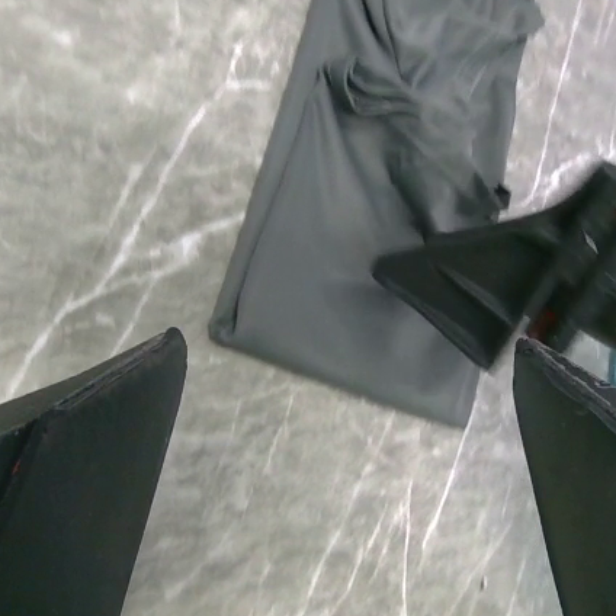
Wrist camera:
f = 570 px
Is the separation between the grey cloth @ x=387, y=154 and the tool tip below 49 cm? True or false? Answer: True.
